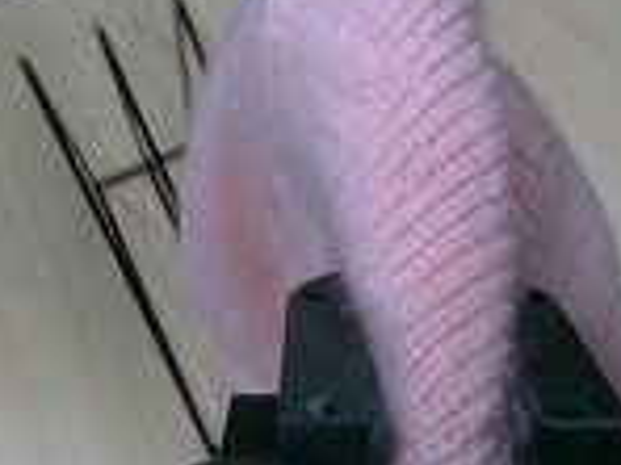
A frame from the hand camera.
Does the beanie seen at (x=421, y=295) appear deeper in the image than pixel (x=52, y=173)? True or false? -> False.
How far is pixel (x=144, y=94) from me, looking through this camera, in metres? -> It's about 0.569 m away.
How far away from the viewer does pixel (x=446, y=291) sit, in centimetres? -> I'd say 8.1 cm.
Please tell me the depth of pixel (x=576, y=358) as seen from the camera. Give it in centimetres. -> Close to 8.8 cm.
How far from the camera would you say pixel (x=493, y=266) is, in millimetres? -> Looks like 81 mm.
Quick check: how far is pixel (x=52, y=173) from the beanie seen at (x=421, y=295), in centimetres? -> About 49.0 cm.
